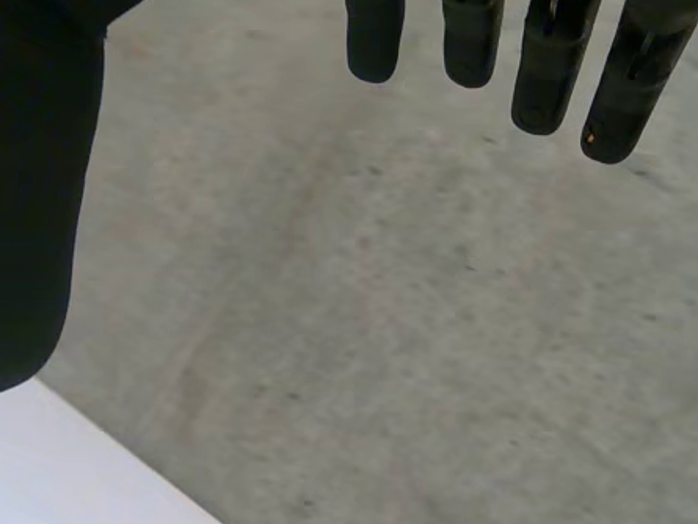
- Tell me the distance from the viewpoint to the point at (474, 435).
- Estimated at 63.8 cm.
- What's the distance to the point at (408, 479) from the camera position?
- I'd say 64.8 cm.
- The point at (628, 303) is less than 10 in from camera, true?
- No.
